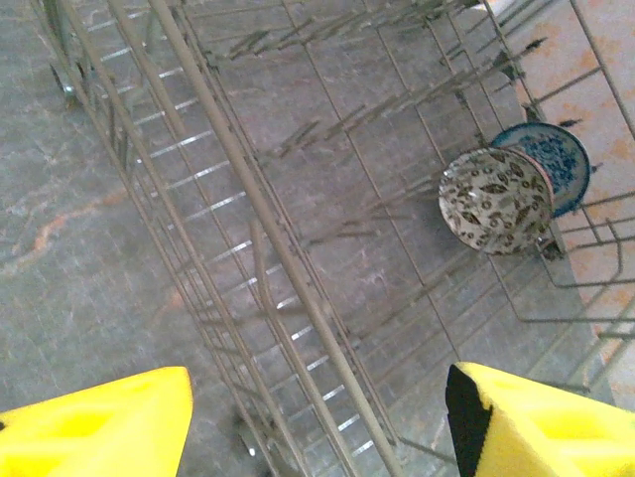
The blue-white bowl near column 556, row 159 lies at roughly 41.2 cm from the camera.
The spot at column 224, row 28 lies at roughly 40.9 cm from the camera.
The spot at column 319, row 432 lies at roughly 36.6 cm from the camera.
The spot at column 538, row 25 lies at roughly 62.9 cm from the camera.
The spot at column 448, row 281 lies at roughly 47.4 cm from the camera.
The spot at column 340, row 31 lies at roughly 47.9 cm from the camera.
